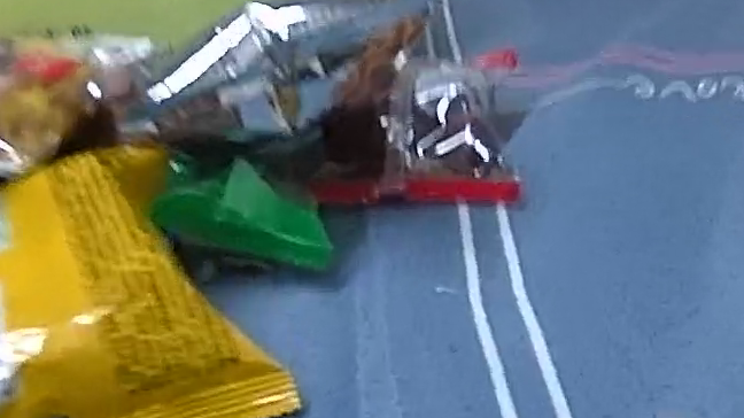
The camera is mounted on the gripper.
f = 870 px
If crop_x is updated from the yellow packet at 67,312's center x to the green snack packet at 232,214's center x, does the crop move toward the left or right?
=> right
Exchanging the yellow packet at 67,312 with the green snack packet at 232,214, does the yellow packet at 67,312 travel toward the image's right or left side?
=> right
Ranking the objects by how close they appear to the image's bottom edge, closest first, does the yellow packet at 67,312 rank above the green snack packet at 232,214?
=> yes
